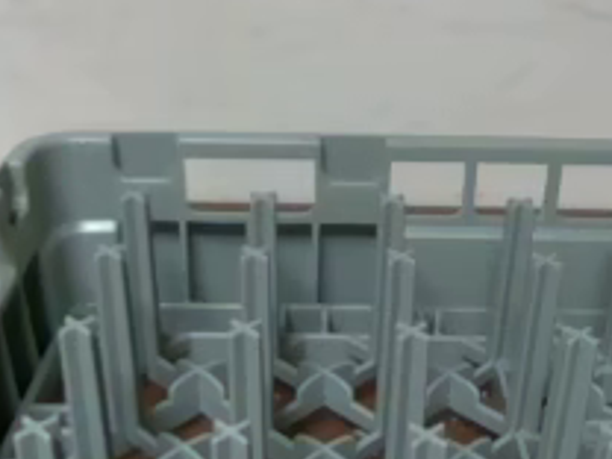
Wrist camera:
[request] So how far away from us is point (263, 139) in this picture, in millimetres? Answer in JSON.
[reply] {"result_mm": 436}
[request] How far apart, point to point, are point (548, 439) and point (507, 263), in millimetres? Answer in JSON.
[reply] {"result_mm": 115}
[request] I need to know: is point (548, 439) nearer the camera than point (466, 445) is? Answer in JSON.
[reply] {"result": true}
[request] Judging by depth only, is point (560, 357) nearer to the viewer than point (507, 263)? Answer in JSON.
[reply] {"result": true}
